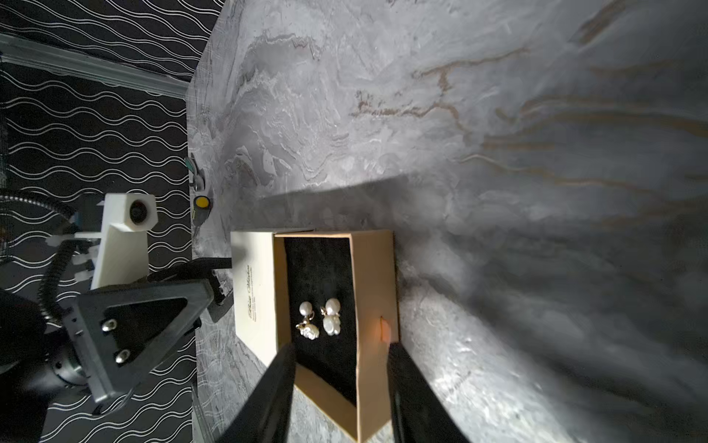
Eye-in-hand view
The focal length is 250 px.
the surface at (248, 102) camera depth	28.0 cm
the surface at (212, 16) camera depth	42.0 cm
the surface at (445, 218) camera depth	10.9 cm
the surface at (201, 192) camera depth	48.8 cm
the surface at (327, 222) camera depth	17.5 cm
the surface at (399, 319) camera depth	12.9 cm
